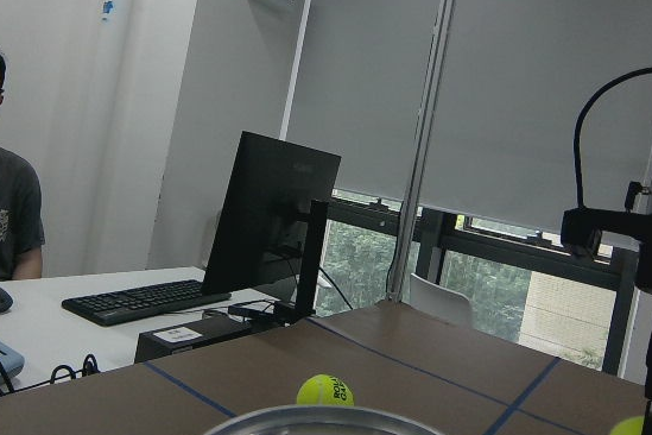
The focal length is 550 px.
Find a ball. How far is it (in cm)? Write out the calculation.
Pixel: (323, 389)
Endpoints: (300, 389), (351, 390)
Size in pixels = sqrt((351 - 300)^2 + (390 - 389)^2) = 51 px
True size: about 6.2 cm
Distance = focal length * true size / size in pixels = 550 * 6.2 / 51 = 66.9 cm
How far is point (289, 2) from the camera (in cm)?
285.8
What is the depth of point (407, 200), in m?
1.39
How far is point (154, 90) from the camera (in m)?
2.42
